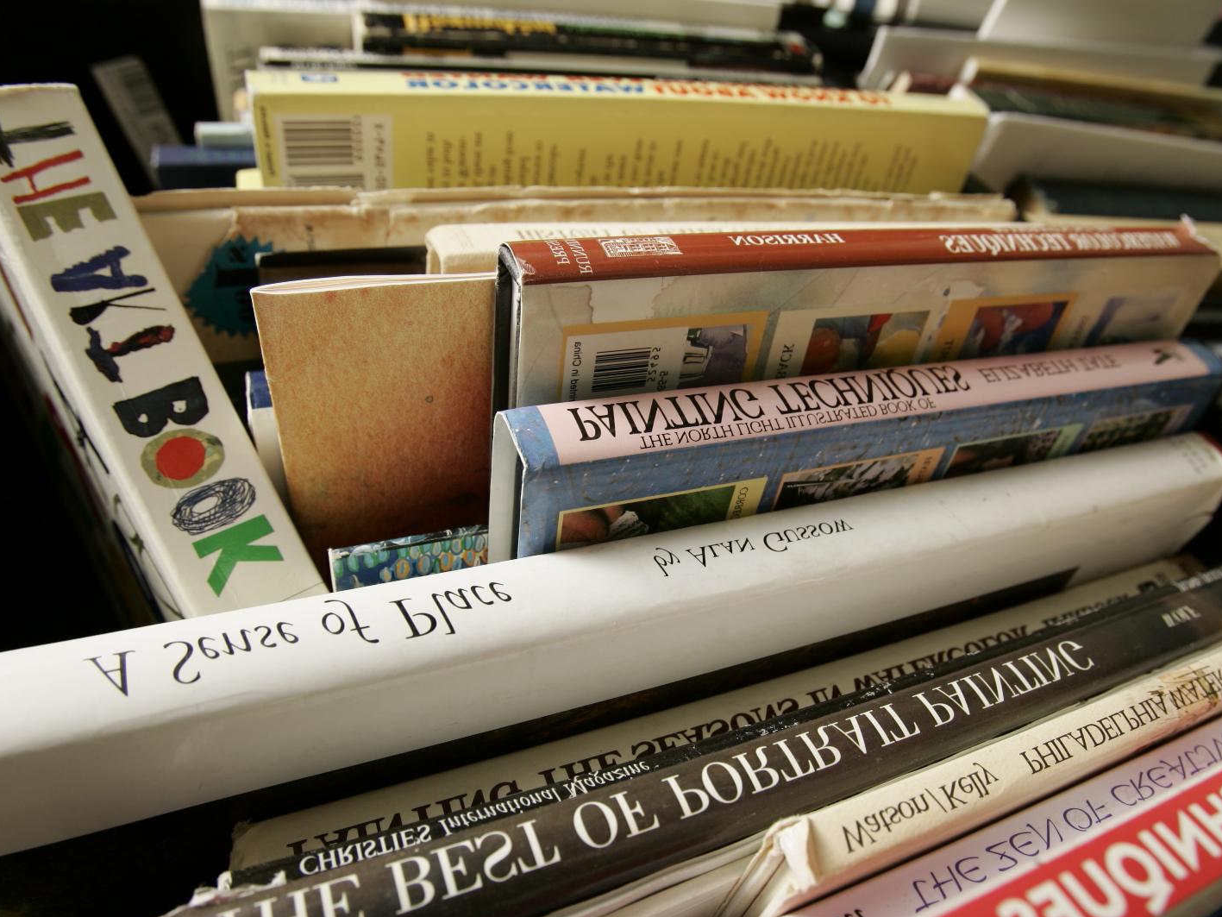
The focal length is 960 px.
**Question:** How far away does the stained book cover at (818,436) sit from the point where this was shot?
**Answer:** 313 millimeters

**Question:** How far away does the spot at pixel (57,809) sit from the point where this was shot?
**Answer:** 244 millimeters

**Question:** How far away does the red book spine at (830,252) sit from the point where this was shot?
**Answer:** 309 millimeters

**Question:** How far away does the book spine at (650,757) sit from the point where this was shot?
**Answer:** 293 millimeters

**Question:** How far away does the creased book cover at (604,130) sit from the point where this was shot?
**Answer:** 386 millimeters

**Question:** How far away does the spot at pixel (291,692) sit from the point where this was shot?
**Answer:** 256 millimeters

